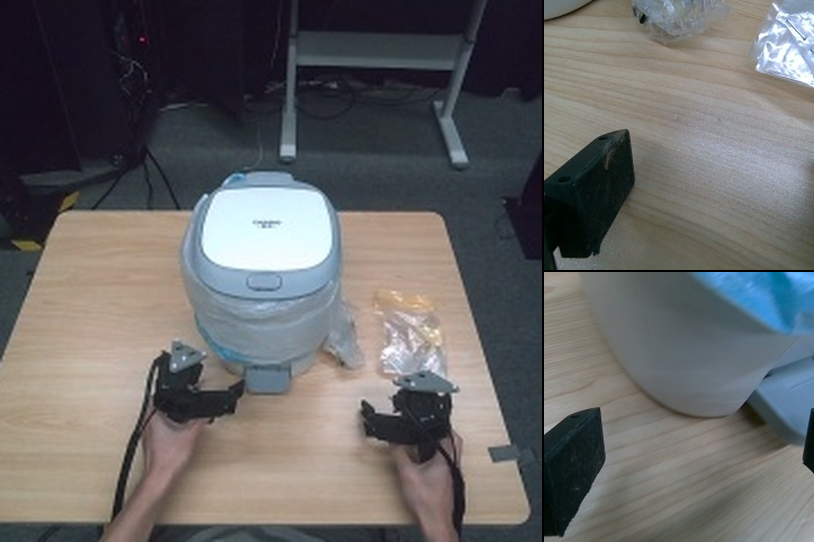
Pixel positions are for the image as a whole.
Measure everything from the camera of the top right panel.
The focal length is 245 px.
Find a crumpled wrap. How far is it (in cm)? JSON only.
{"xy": [677, 17], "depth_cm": 12.4}
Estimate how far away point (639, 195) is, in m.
0.098
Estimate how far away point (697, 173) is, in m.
0.102
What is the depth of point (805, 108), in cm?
11.8
